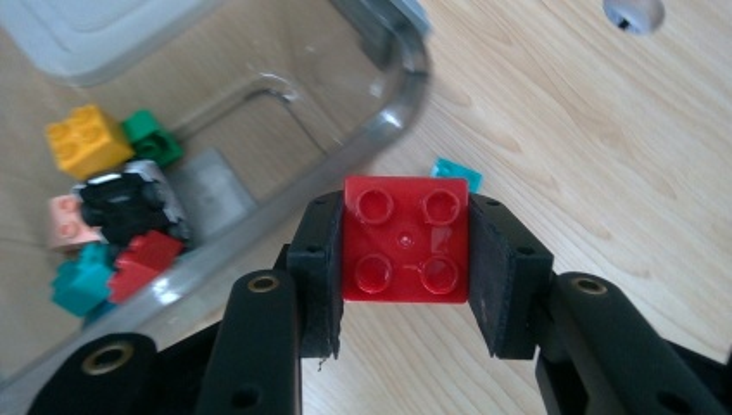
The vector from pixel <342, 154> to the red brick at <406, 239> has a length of 4 cm.
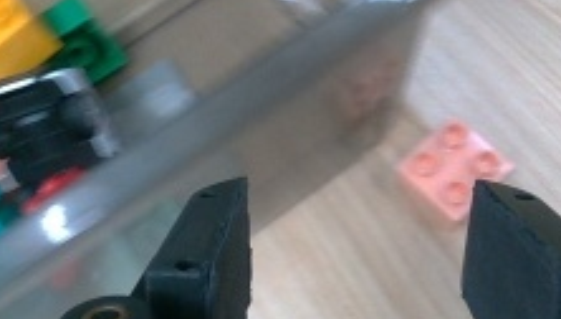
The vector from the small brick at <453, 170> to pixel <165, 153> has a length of 13 cm.
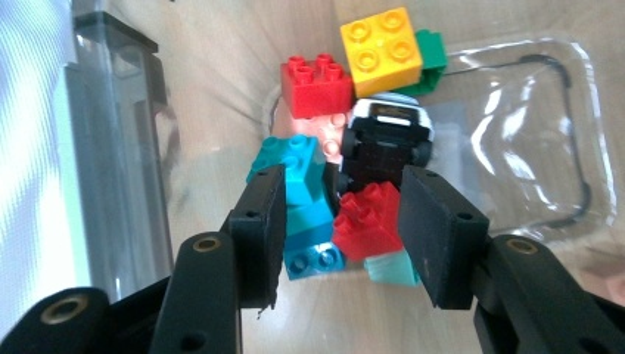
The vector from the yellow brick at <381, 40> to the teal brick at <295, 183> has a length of 8 cm.
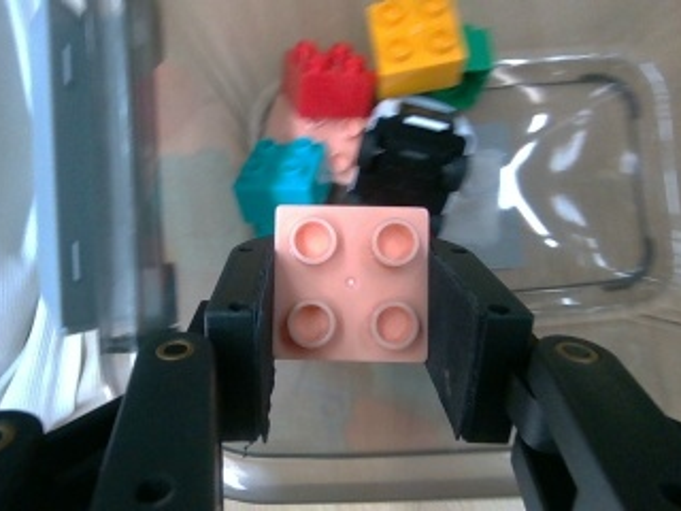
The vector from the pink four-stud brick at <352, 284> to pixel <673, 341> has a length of 20 cm.
